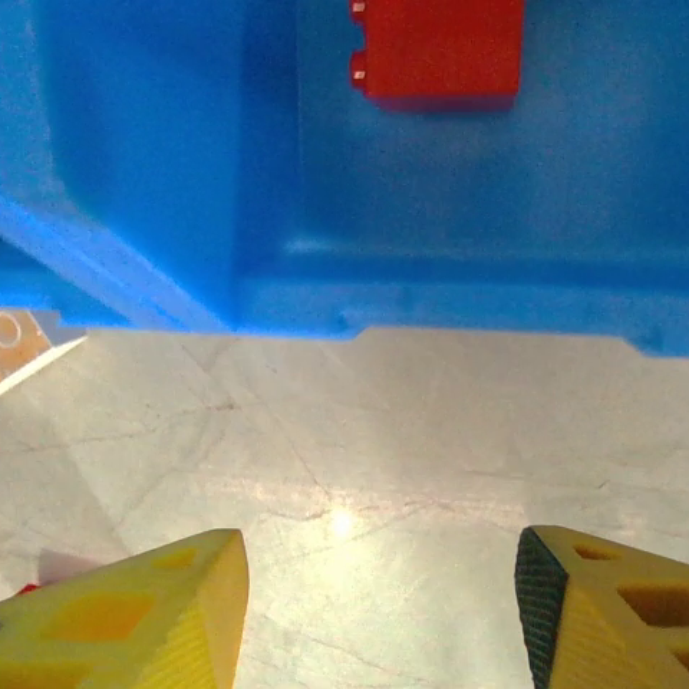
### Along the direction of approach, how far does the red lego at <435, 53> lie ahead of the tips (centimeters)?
Around 8.8 cm

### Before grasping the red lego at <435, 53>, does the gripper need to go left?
Nope

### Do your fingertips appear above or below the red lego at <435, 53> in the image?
Below

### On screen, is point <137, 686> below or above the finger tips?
Below

